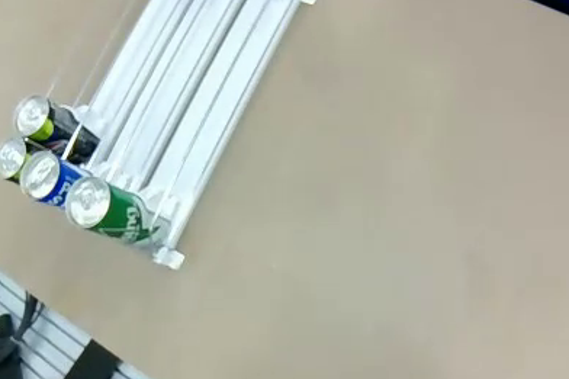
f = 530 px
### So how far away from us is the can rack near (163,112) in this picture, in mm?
637 mm

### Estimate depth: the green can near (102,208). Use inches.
18.9 in

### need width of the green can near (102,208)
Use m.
0.047 m

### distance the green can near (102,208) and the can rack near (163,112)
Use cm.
20.7 cm

